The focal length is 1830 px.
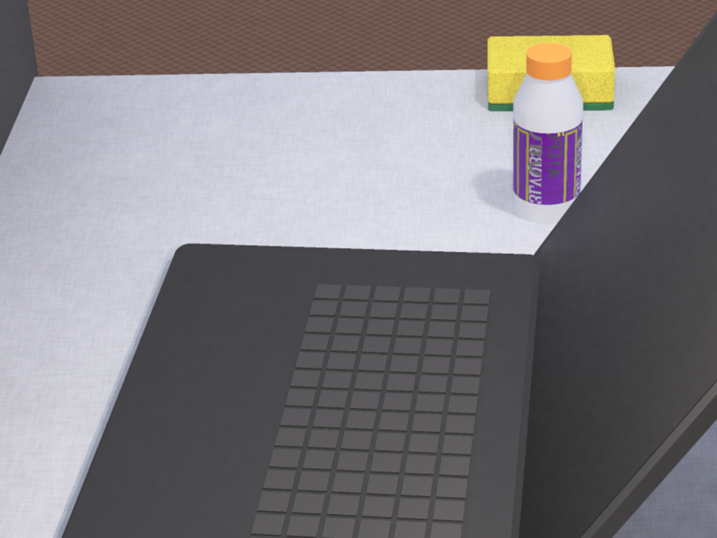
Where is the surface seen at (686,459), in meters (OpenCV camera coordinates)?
(0.184, 0.107, 1.028)

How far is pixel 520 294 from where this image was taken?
1156 millimetres

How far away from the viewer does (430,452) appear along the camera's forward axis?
102.2 centimetres

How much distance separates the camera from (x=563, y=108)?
120.7 cm

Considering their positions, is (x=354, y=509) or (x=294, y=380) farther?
(x=294, y=380)

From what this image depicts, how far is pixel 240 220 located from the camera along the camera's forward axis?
1.270 meters

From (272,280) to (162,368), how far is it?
113 millimetres

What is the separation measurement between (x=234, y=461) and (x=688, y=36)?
9.003 ft

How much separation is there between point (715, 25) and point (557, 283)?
0.590ft

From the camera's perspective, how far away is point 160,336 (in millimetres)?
1132

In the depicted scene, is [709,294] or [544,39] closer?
[709,294]

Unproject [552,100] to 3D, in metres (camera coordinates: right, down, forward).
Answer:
(0.128, -0.111, 1.205)

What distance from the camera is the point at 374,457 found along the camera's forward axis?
1.020 metres

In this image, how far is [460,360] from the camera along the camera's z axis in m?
1.096

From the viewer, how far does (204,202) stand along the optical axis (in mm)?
1294

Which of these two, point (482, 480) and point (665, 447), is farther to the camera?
point (482, 480)

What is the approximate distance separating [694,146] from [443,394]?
20.6 cm
